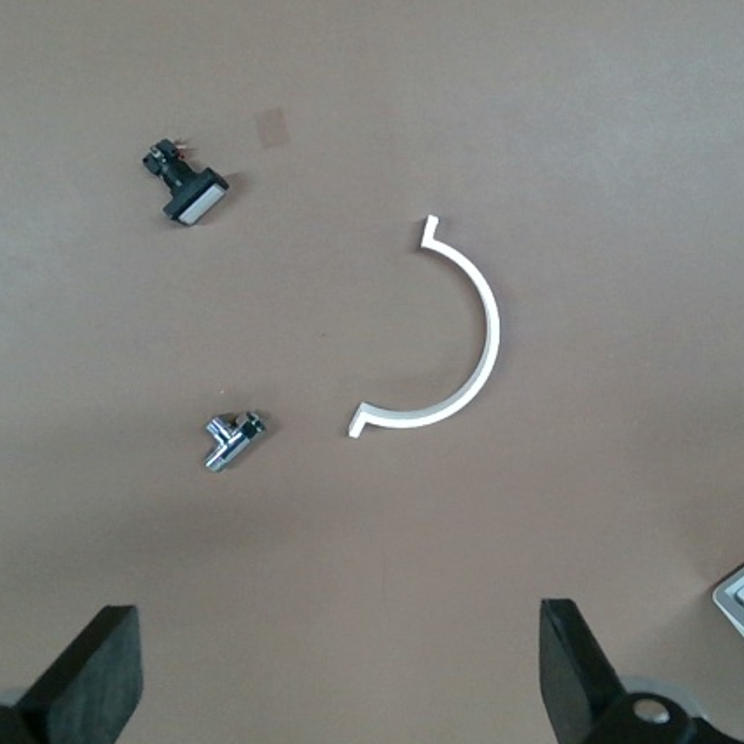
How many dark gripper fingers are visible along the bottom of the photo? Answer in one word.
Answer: Two
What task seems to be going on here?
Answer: The robot seems to be getting ready to pick up one of the small parts spread out on the surface.
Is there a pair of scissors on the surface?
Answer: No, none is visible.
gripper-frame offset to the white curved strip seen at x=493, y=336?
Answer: The gripper-frame move from the fingertips to the white curved strip seen at x=493, y=336 is 9.9 cm right, 4.8 cm up and 40.7 cm forward.
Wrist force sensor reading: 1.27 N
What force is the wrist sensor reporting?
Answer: The wrist sensor is reporting a force of 1.27 N.
